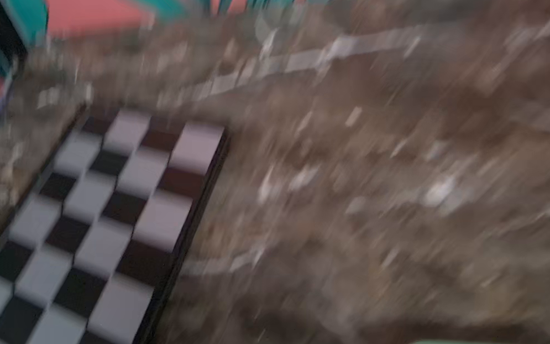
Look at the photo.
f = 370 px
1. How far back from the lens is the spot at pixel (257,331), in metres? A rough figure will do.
Close to 0.24 m.
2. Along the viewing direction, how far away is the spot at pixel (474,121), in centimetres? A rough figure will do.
The camera is 34 cm from the spot at pixel (474,121).
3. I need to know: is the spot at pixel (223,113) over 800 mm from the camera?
No.
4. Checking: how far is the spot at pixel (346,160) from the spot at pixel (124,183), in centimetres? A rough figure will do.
Roughly 17 cm in a straight line.
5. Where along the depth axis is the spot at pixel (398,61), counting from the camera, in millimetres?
The depth is 380 mm.
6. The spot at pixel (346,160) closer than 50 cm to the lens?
Yes.
